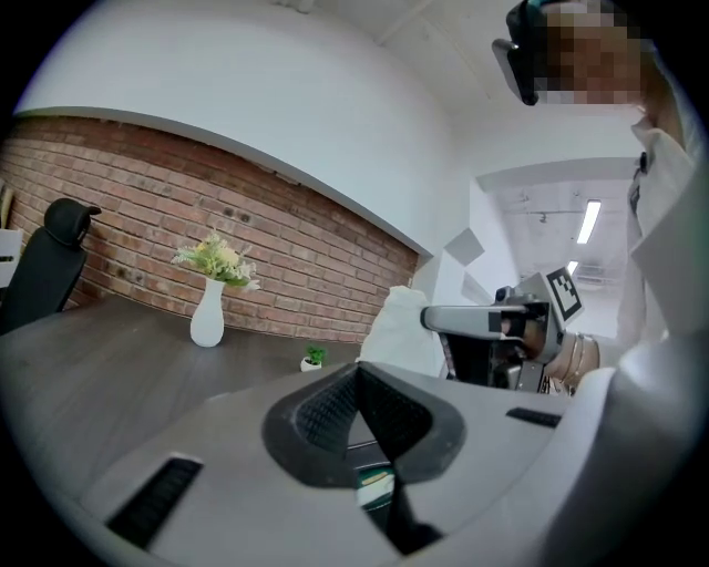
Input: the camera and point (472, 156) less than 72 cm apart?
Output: No.
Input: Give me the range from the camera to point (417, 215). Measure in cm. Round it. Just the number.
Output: 94
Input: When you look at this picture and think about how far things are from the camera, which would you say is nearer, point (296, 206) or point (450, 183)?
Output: point (296, 206)
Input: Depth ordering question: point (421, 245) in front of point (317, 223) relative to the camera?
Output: No.
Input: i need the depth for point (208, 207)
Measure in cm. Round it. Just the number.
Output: 49
